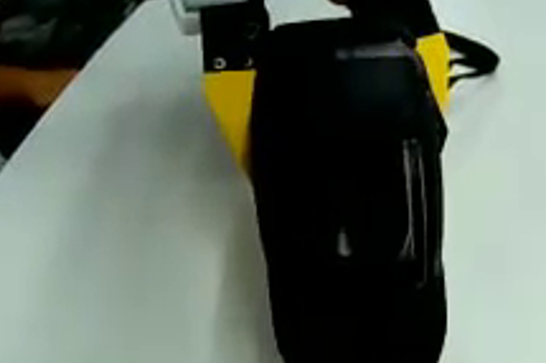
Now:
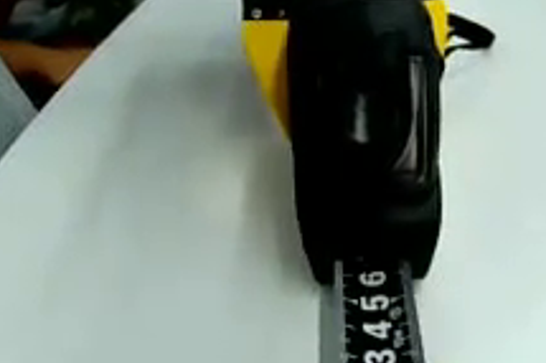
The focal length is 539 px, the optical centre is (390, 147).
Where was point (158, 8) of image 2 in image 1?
[134, 35]
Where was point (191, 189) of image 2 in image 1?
[161, 261]
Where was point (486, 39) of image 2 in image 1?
[490, 63]
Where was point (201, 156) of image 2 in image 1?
[172, 219]
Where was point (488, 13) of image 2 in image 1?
[490, 30]
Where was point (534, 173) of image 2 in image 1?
[545, 231]
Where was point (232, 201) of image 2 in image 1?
[205, 277]
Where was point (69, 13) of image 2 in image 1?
[59, 28]
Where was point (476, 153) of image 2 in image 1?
[479, 207]
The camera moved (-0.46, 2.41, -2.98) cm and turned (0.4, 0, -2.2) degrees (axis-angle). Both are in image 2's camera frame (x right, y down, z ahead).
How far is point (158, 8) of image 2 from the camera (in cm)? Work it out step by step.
Match in image 1: (134, 35)
Lens distortion: too large to triangulate
Depth ≈ 44.3 cm
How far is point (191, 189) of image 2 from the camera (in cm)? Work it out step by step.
Match in image 1: (161, 261)
Lens distortion: too large to triangulate
Depth ≈ 22.2 cm
